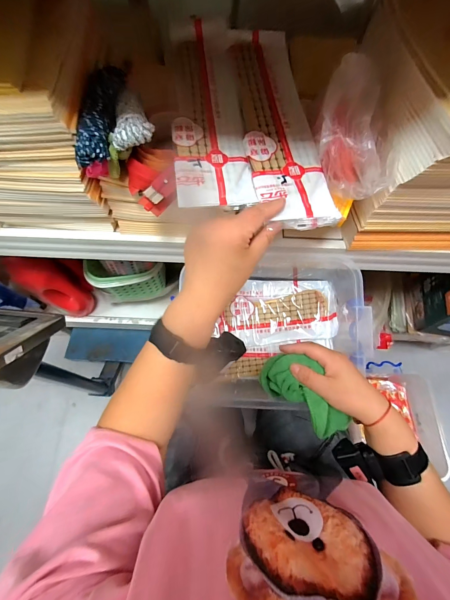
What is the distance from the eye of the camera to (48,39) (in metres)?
0.31

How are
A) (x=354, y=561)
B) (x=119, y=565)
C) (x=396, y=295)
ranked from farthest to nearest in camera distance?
(x=396, y=295) → (x=354, y=561) → (x=119, y=565)

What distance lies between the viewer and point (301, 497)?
0.26 meters

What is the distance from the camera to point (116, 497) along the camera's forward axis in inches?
9.33

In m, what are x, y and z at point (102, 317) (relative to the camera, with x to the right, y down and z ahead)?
(-0.390, 0.056, 0.877)

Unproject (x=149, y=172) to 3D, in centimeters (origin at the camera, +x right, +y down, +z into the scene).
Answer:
(-9.5, -16.0, 34.8)

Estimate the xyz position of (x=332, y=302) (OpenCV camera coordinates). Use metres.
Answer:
(0.208, 0.005, 0.534)

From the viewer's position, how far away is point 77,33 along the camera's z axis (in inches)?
13.34

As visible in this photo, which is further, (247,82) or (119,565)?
(247,82)

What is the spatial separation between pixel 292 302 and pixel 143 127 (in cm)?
38.7

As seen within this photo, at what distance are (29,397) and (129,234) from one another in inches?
33.17

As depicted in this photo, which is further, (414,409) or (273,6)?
(414,409)

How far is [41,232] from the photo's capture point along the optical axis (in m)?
0.47

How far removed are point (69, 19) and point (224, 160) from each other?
24.9cm

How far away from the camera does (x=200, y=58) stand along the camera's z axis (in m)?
0.37

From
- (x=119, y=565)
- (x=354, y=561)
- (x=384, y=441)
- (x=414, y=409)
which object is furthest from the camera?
(x=414, y=409)

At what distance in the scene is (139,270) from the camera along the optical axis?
65.8cm

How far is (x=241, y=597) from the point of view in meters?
0.18

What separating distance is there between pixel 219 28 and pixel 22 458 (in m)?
1.26

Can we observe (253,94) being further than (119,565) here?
Yes

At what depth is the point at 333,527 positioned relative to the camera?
234 millimetres

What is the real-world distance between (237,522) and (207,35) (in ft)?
1.87

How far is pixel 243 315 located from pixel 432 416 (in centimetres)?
73.6
